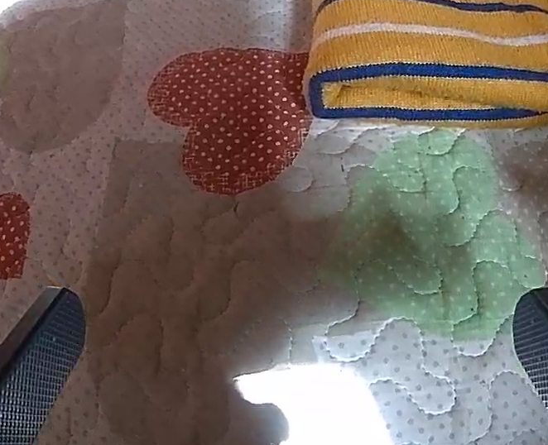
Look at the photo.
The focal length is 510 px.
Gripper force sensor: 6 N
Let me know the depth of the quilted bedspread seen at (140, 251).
about 8.1 in
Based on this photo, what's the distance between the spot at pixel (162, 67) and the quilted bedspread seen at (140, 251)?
about 4.3 in
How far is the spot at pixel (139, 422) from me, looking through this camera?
about 6.7 in
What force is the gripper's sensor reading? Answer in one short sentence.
The gripper's force sensor reads 6 N.
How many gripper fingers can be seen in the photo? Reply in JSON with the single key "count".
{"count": 2}
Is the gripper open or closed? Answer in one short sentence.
The gripper is open.
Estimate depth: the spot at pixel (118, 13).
about 11.4 in
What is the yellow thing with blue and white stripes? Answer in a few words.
A folded knitted cloth
